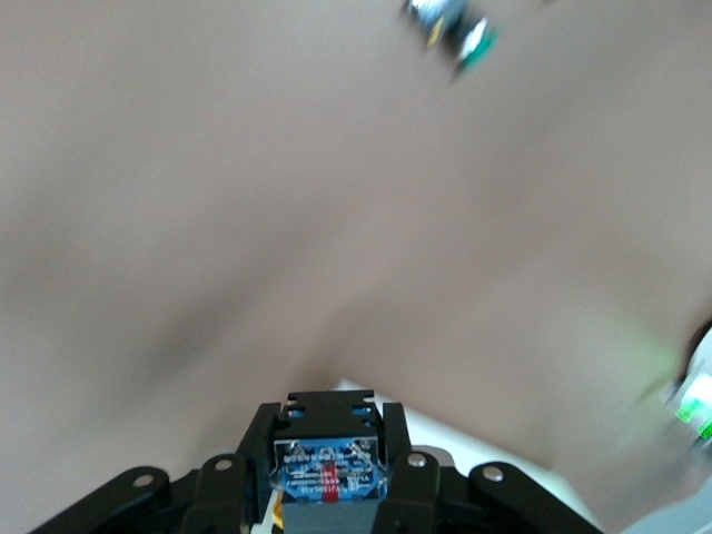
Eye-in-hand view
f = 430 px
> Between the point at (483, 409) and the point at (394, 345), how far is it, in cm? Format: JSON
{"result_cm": 15.2}
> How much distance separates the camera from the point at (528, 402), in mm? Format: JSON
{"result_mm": 535}
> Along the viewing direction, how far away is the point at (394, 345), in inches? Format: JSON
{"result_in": 18.9}
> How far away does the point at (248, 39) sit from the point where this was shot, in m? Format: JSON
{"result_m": 0.357}
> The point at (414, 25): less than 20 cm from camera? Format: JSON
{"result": false}
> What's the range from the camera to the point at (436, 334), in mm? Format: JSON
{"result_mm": 482}
